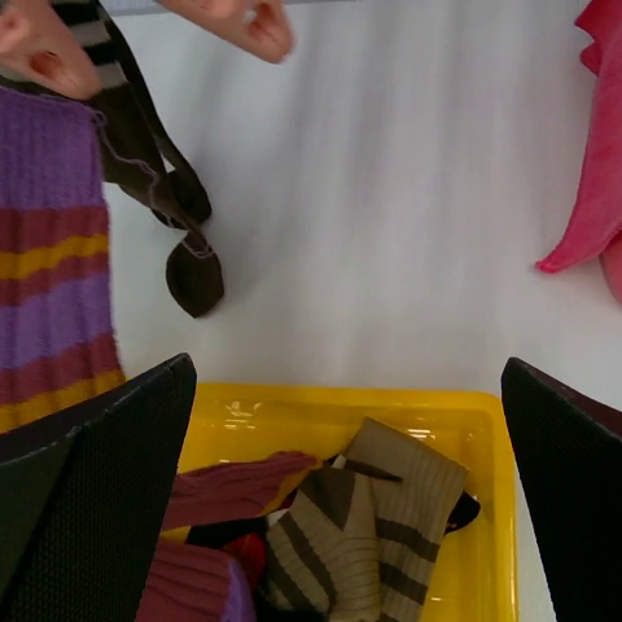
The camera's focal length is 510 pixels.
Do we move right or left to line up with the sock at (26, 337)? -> left
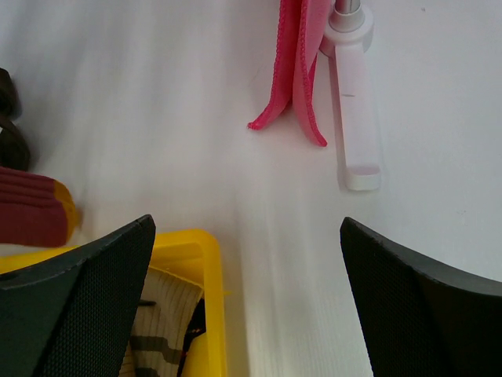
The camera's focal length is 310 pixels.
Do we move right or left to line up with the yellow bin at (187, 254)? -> left
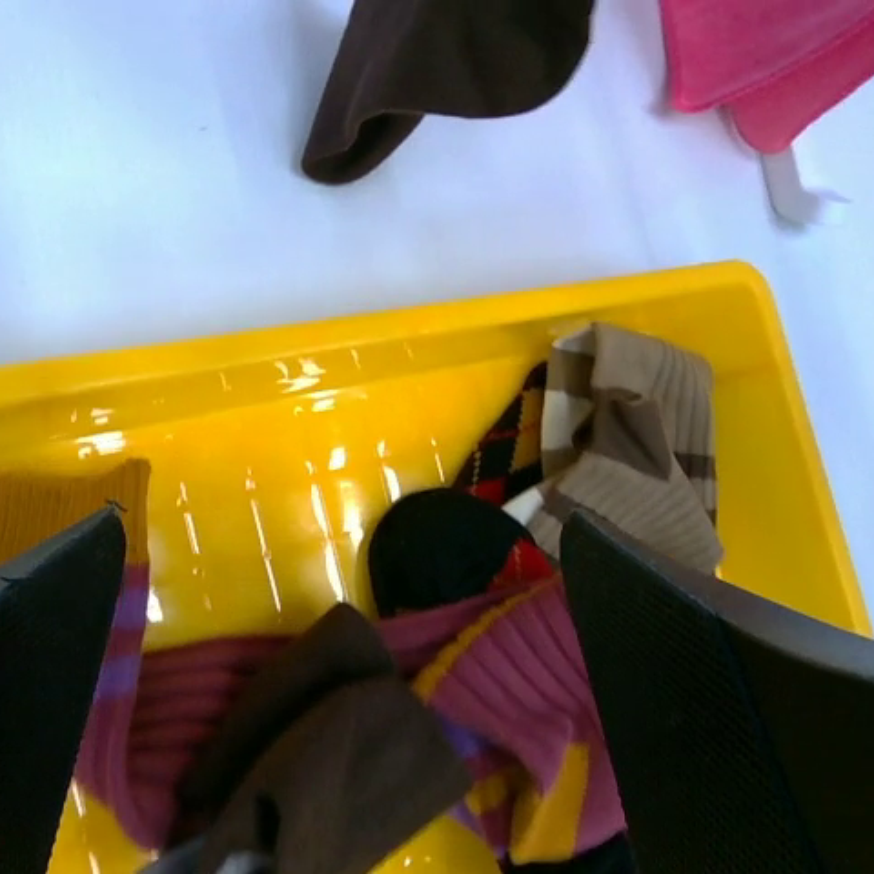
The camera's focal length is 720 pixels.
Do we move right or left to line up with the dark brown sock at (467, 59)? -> right
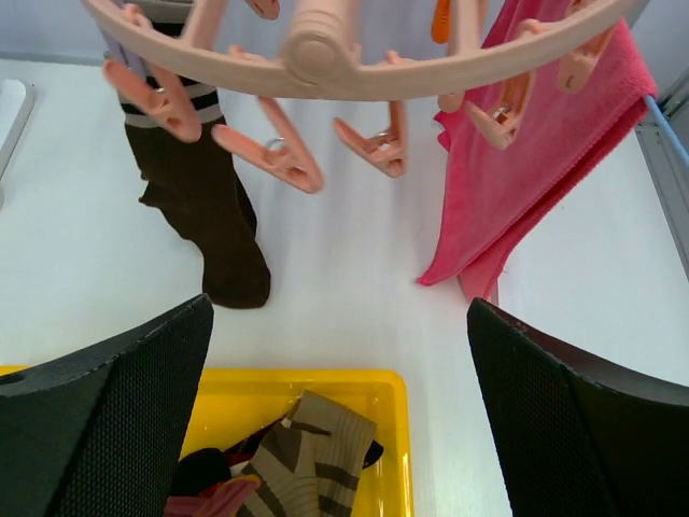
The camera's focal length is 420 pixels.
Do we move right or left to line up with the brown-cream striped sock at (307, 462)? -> left
